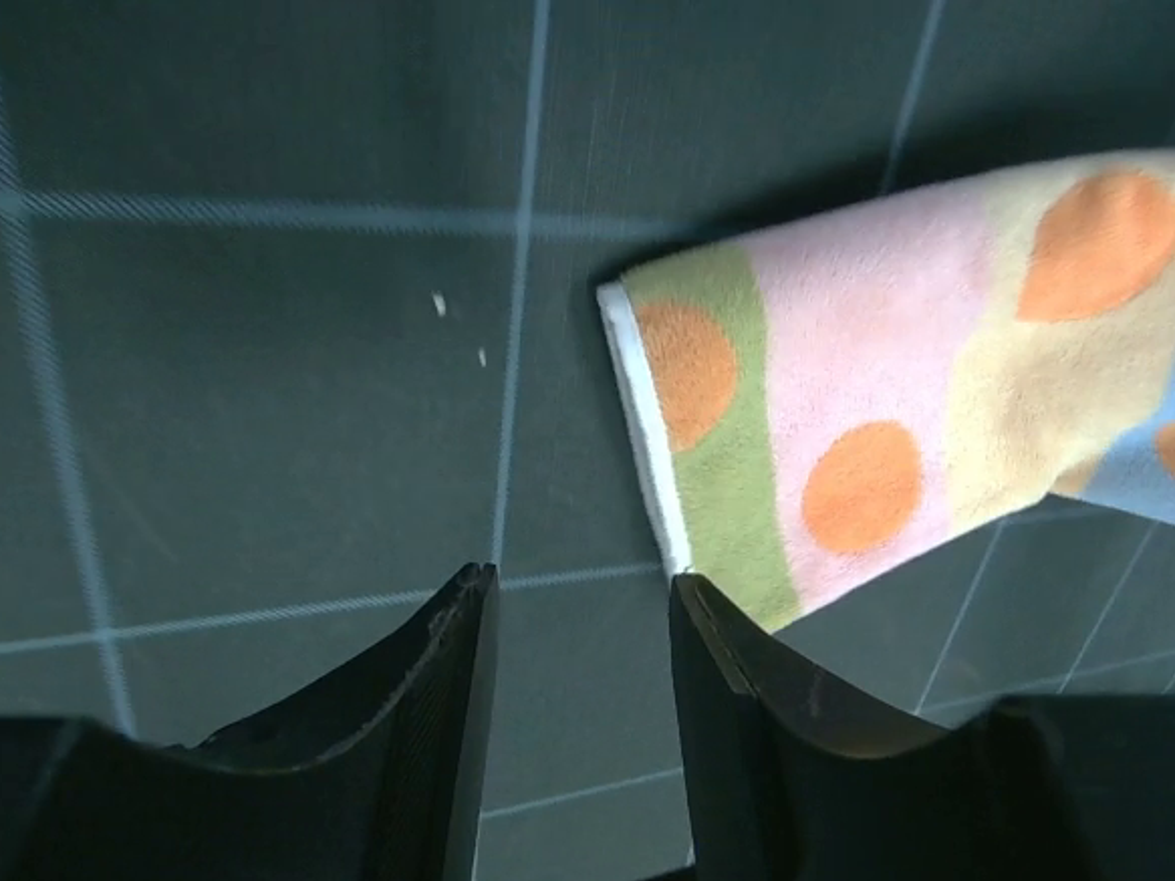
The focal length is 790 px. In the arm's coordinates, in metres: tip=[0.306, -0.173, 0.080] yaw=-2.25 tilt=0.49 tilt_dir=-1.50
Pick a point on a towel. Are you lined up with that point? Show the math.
Towel: pixel (855, 384)
Spot straight below the gripper: (478, 414)
Error right in the image ≈ 0.101 m
Error up in the image ≈ 0.004 m
Image right, in the arm's axes = (cos(yaw), sin(yaw)) = (cos(-2.25), sin(-2.25)) = (-0.628, -0.778)
Image up, in the arm's axes = (-sin(yaw), cos(yaw)) = (0.778, -0.628)
Move = error right · image right + error up · image up = 0.101 · (-0.628, -0.778) + 0.004 · (0.778, -0.628) = (-0.060, -0.081) m
New position = tip + move = (0.306, -0.173) + (-0.060, -0.081) = (0.246, -0.254) m
Length of the move = √((-0.060)² + (-0.081)²) = 0.101 m
Lined up (within 0.02 m)? 0.101 ≥ 0.02, so no
